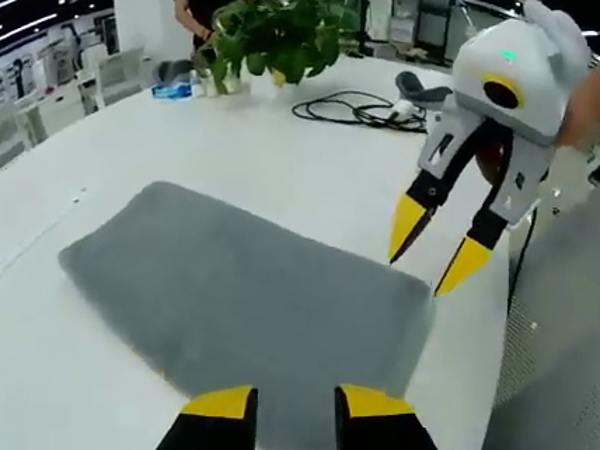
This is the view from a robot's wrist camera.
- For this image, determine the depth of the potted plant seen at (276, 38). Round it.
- Maybe 23 inches.
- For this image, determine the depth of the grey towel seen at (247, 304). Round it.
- Maybe 10 inches.
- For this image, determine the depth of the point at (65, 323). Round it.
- Maybe 9 inches.
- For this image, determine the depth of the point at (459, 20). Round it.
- Maybe 187 inches.
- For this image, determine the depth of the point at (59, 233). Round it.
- Maybe 13 inches.
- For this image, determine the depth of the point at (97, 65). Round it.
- Maybe 72 inches.
